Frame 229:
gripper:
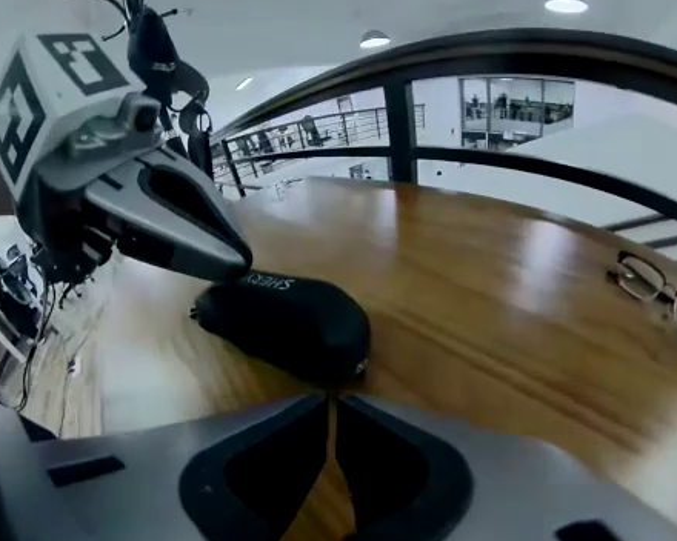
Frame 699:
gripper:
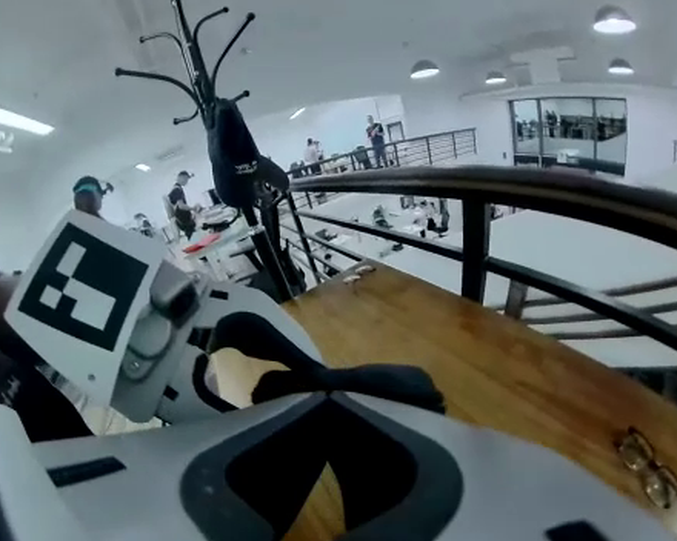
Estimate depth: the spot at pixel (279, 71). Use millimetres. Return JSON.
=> {"estimate_mm": 3173}
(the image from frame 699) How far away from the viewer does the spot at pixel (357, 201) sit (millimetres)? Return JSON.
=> {"estimate_mm": 4983}
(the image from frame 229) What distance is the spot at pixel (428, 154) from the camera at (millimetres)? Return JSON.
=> {"estimate_mm": 495}
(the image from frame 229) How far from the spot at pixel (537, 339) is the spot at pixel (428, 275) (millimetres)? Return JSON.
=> {"estimate_mm": 113}
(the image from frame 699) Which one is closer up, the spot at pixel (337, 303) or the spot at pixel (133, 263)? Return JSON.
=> {"estimate": "spot at pixel (133, 263)"}
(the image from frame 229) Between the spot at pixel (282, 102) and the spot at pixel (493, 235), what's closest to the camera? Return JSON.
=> {"estimate": "spot at pixel (493, 235)"}
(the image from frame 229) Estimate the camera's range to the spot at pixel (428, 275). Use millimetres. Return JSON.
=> {"estimate_mm": 224}
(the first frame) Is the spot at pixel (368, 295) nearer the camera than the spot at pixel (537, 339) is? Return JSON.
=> {"estimate": false}
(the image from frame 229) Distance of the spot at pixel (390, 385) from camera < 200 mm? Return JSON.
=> {"estimate": true}
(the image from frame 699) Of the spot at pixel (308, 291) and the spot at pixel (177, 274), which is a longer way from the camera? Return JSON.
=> {"estimate": "spot at pixel (308, 291)"}
